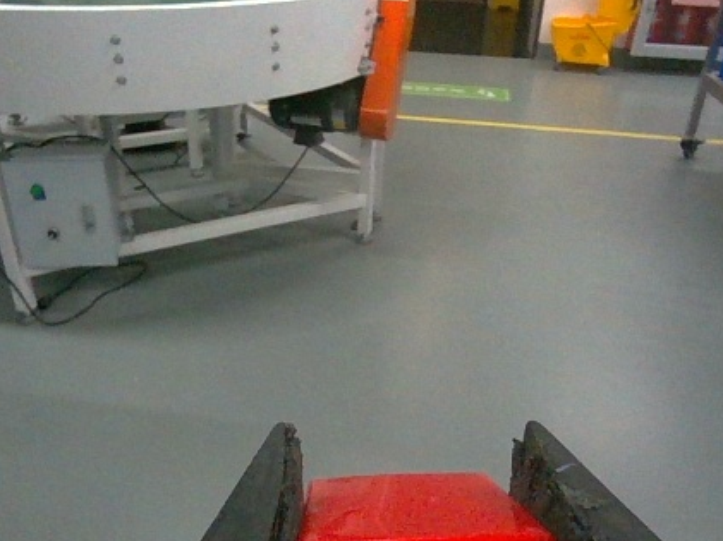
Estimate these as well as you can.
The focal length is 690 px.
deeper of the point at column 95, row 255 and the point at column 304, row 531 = point at column 95, row 255
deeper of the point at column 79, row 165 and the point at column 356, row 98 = point at column 356, row 98
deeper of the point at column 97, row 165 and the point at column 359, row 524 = point at column 97, row 165
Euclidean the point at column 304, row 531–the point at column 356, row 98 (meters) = 2.1
